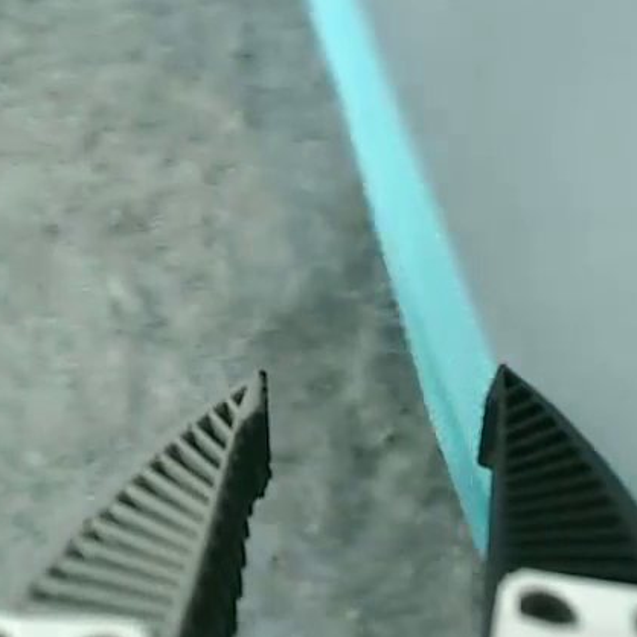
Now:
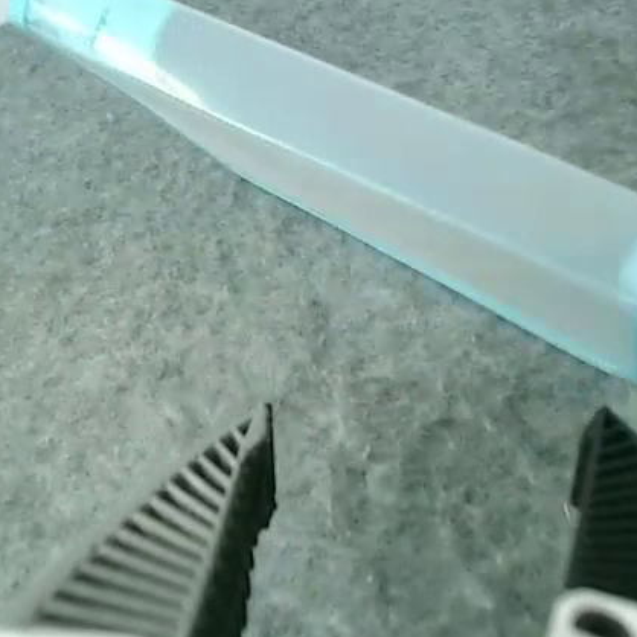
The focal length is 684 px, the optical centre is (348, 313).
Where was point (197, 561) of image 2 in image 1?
on the gripper
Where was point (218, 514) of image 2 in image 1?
on the gripper
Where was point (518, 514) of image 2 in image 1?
hidden
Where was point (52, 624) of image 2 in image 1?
on the gripper
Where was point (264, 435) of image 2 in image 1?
on the gripper
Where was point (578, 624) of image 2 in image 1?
on the gripper
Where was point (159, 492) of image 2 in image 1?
on the gripper
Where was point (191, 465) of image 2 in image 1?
on the gripper
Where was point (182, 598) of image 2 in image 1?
on the gripper
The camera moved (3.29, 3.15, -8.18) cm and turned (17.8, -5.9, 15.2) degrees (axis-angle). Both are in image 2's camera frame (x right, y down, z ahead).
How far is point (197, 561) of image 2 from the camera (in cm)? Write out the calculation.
In image 1: it moves with the camera, so can't triangulate
Estimated depth ≈ 8.8 cm
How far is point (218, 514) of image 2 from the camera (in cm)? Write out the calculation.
In image 1: it moves with the camera, so can't triangulate
Estimated depth ≈ 9.7 cm
